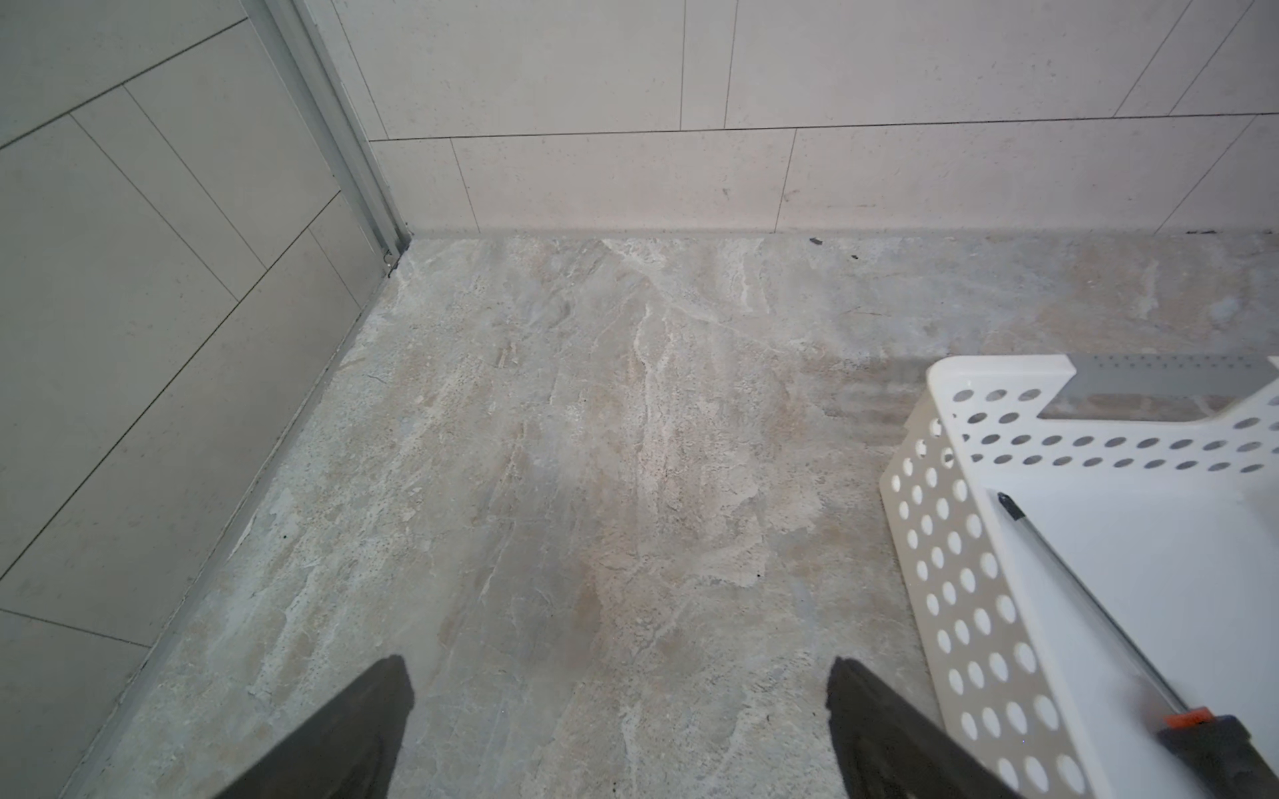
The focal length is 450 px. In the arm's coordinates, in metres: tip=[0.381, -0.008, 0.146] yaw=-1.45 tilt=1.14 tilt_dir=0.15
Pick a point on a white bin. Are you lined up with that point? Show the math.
White bin: at (1152, 501)
Spot straight below the gripper: (650, 724)
Gap right in the image ≈ 0.272 m
Gap up in the image ≈ 0.089 m
Image right, in the arm's axes = (cos(yaw), sin(yaw)) = (cos(-1.45), sin(-1.45)) = (0.121, -0.993)
Image up, in the arm's axes = (-sin(yaw), cos(yaw)) = (0.993, 0.121)
Move = gap right × image right + gap up × image up = 0.272 × (0.121, -0.993) + 0.089 × (0.993, 0.121) = (0.121, -0.259) m
New position = tip + move = (0.381, -0.008) + (0.121, -0.259) = (0.502, -0.267) m
Length of the move = √(0.121² + (-0.259)²) = 0.286 m
Lined up (within 0.02 m)? 0.286 ≥ 0.02, so no
